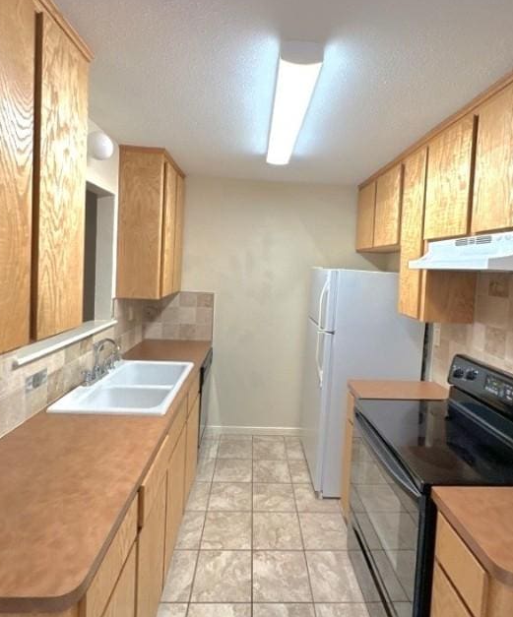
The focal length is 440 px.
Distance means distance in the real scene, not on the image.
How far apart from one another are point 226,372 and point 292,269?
112cm

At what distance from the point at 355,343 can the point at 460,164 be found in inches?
51.6

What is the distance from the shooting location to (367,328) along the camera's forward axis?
2914mm

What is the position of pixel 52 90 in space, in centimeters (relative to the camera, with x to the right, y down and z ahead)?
(-60, -64, 131)

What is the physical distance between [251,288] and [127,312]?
1.13 meters

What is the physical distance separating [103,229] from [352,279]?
168 cm

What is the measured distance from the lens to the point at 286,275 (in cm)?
394

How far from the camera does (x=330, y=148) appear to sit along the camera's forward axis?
8.84ft

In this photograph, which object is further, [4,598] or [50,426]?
[50,426]

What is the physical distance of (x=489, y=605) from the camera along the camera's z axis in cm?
103

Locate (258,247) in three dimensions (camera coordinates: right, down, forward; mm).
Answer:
(20, -544, 3923)

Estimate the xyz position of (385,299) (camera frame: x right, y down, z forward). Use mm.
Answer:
(868, -58, 2916)

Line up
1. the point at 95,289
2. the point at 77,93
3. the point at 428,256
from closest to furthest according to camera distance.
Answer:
the point at 77,93
the point at 428,256
the point at 95,289

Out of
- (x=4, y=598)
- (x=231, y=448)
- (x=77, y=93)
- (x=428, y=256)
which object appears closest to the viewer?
(x=4, y=598)

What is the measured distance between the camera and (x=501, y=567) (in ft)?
3.26

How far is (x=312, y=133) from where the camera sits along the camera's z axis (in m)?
2.41

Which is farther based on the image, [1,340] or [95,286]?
[95,286]

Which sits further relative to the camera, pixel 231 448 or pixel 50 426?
pixel 231 448

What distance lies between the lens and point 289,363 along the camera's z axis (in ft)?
13.1

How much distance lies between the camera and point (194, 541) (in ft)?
8.07

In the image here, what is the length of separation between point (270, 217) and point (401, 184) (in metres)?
1.38

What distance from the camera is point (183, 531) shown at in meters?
2.56

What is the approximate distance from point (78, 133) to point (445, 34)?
123cm
